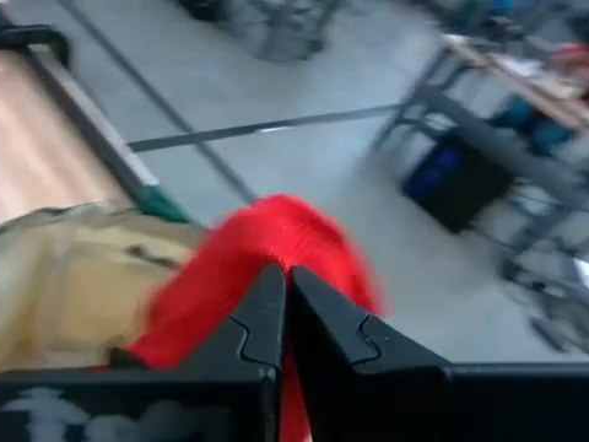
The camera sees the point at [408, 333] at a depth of 5.9 ft.
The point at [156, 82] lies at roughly 7.2 ft from the camera.
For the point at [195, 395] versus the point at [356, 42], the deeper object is the point at [356, 42].
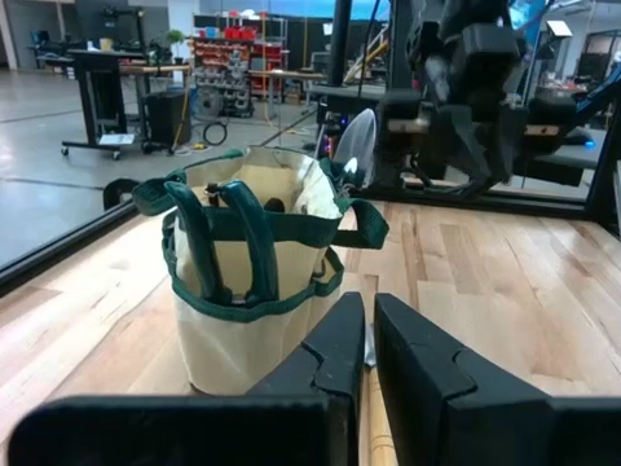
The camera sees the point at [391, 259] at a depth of 1.8 ft.
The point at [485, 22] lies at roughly 1.3 ft from the camera.
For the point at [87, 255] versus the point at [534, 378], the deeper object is the point at [87, 255].
